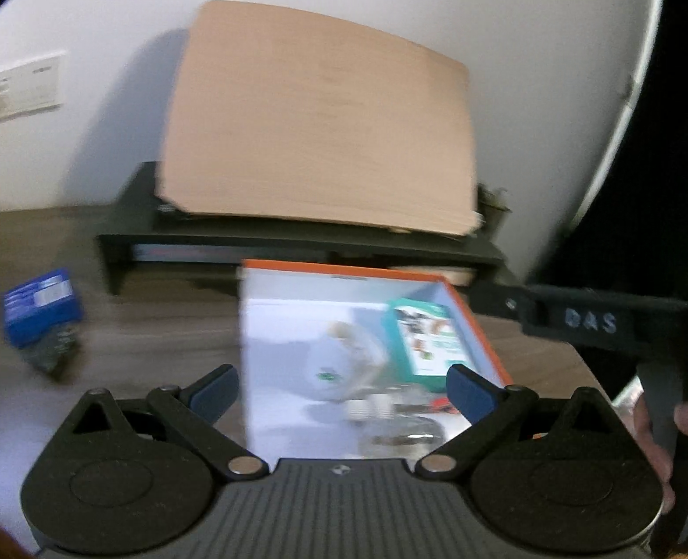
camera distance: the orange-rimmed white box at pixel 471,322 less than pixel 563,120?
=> yes
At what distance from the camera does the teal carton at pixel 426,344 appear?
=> about 11.9 inches
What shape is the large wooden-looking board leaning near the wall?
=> Roughly rectangular with a curved top
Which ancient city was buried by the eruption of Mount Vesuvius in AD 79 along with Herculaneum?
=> Pompeii
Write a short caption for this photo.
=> A black gripper reaches toward an open box of small items on a wooden surface.
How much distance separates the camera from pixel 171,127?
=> about 10.9 inches
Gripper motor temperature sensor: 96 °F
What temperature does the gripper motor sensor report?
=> The gripper motor sensor reports 96 °F.
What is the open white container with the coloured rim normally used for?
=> It is used for holding and storing small items.
